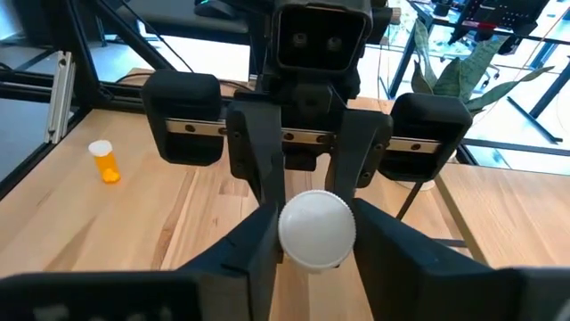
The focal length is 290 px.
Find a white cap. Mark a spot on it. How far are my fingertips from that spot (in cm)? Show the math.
Where the fingertips would meet: at (319, 210), depth ≈ 10.9 cm
White cap: at (317, 228), depth ≈ 9.3 cm
Forward = object depth - fingertip depth = 9.3 - 10.9 = -1.6 cm
Right of the fingertips ≈ -0.2 cm
Down from the fingertips ≈ 0.3 cm
Straight-line distance = √(forward² + right² + down²) = √((-1.6)² + (-0.2)² + 0.3²) = 1.6 cm
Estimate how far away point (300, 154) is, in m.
0.18
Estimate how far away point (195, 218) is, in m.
0.39
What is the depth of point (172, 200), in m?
0.41
